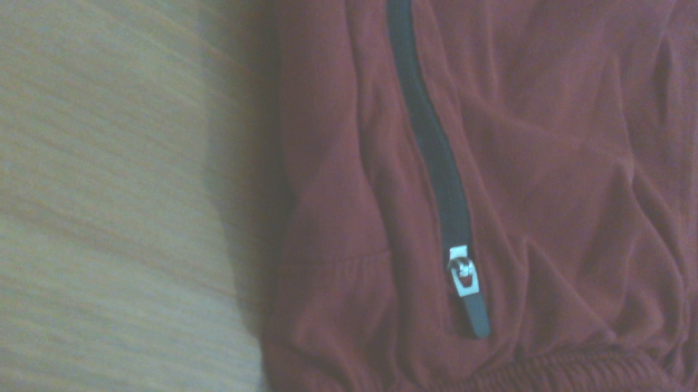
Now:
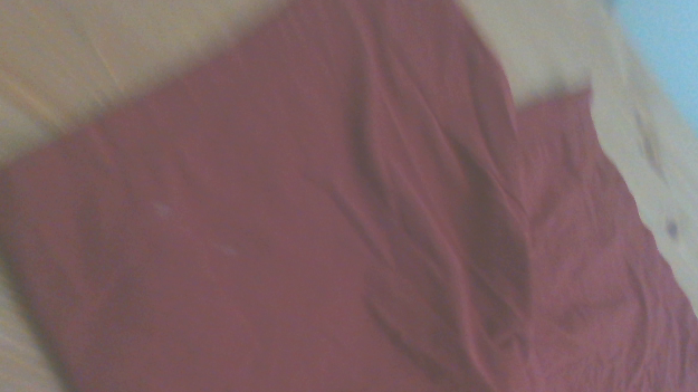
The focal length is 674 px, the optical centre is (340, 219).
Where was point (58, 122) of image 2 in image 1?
out of view
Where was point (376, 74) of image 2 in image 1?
out of view
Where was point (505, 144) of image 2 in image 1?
out of view
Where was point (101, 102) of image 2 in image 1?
out of view
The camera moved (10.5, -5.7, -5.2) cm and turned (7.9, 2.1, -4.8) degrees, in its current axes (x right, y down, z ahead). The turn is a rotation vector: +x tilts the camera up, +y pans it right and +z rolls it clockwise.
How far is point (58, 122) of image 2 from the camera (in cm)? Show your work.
Match in image 1: out of view, so can't triangulate
Depth by eye ≈ 25.9 cm
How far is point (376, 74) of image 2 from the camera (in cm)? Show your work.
Match in image 1: out of view, so can't triangulate
Depth by eye ≈ 36.8 cm
